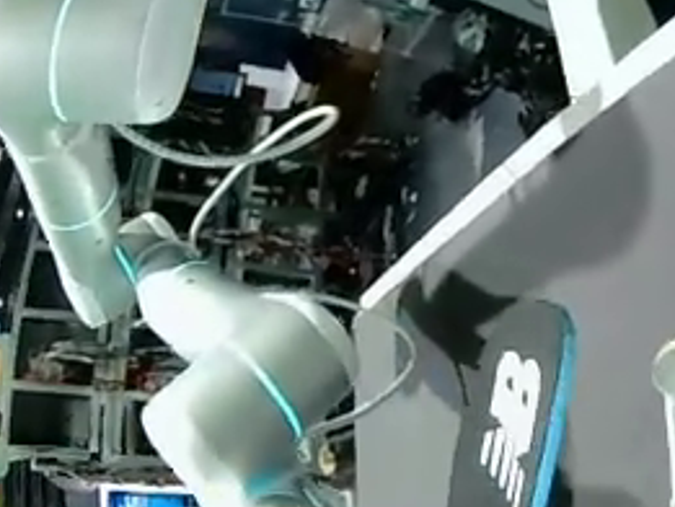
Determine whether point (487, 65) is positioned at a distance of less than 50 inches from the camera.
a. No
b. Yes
a.
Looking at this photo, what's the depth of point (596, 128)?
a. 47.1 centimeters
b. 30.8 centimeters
a.
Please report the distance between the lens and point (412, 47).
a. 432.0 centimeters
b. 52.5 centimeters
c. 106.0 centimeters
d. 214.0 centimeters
d.
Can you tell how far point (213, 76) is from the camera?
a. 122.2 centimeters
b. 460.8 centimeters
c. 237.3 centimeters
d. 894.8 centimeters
b.
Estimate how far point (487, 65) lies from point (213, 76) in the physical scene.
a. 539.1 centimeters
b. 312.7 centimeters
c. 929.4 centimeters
b.
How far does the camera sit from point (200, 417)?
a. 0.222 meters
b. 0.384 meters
b.
